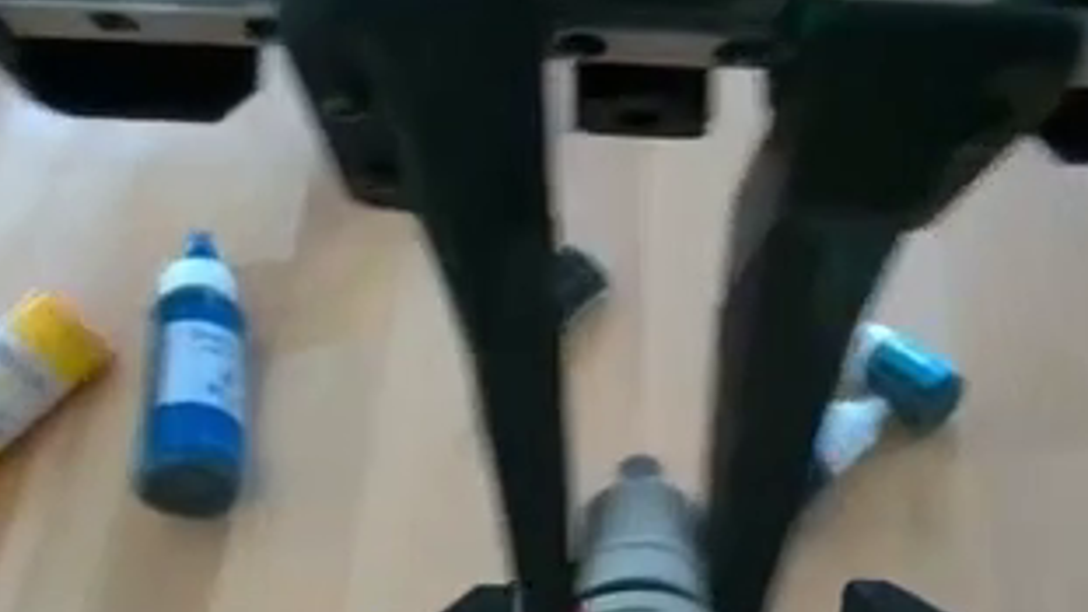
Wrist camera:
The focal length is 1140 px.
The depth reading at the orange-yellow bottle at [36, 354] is 42cm.
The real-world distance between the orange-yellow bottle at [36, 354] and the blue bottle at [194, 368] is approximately 8cm.
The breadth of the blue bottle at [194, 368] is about 3cm.
